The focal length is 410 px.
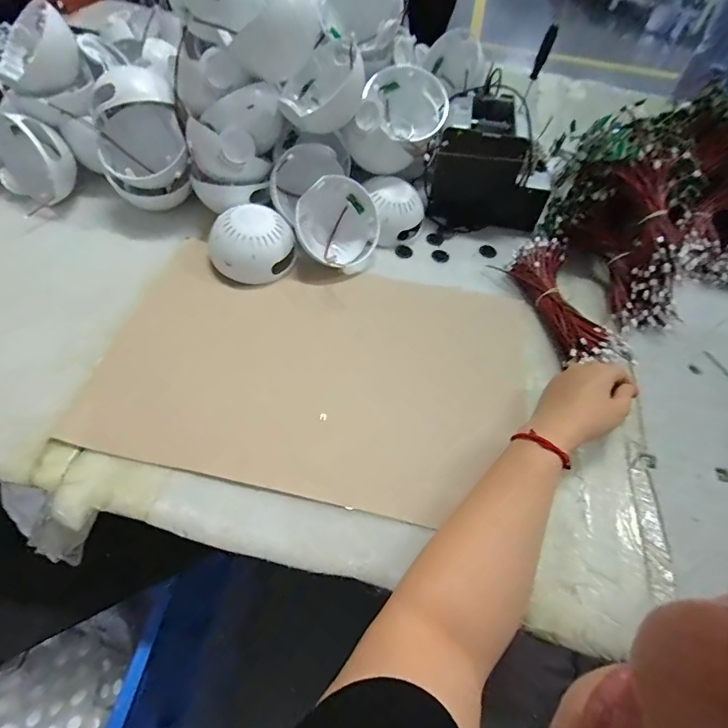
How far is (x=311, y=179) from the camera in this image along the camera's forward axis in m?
0.604

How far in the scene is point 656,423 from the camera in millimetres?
488

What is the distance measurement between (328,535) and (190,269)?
37.8 cm

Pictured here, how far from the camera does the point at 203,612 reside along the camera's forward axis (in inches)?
22.99

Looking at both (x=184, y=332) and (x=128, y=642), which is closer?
(x=184, y=332)

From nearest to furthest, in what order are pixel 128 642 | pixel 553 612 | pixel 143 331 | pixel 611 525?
1. pixel 553 612
2. pixel 611 525
3. pixel 143 331
4. pixel 128 642

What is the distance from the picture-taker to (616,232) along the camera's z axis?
58.7cm

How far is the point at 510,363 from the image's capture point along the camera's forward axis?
0.528 meters

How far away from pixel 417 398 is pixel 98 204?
544 millimetres

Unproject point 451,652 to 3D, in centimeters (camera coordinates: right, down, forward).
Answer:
(6.1, 20.1, 28.9)

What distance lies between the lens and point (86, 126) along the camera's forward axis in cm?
54.0

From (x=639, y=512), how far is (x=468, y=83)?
0.644 meters

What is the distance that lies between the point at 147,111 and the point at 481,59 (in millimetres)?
493

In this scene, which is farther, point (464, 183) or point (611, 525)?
point (464, 183)

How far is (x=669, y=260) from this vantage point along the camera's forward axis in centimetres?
53.7

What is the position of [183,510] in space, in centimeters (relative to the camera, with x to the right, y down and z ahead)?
(-16.9, 13.7, 38.8)

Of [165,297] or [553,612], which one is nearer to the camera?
[553,612]

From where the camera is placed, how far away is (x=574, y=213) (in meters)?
0.615

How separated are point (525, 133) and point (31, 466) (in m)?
0.710

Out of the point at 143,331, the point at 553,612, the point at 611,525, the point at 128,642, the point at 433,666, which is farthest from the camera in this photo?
the point at 128,642

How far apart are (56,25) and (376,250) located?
1.581ft

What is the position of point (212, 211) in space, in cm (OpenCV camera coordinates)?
(-22.0, -22.1, 60.0)

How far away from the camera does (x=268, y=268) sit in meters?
0.542
